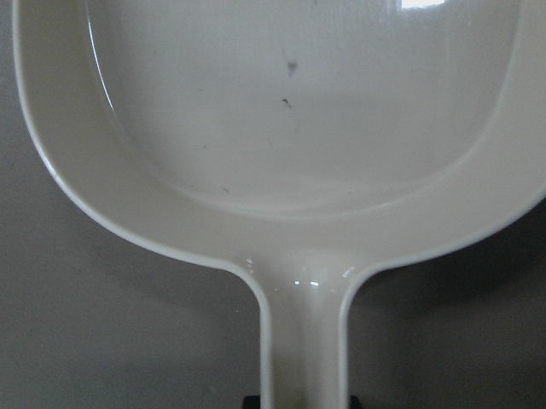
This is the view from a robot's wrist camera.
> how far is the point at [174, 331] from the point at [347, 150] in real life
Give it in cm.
Around 12.5 cm.
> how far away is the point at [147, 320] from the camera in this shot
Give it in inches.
Its depth is about 8.0 in.
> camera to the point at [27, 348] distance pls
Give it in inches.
8.2 in, roughly.
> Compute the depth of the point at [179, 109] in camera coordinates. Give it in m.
Roughly 0.187 m.
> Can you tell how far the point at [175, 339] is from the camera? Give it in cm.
Looks like 20.3 cm.
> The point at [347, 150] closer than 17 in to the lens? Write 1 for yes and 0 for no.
1
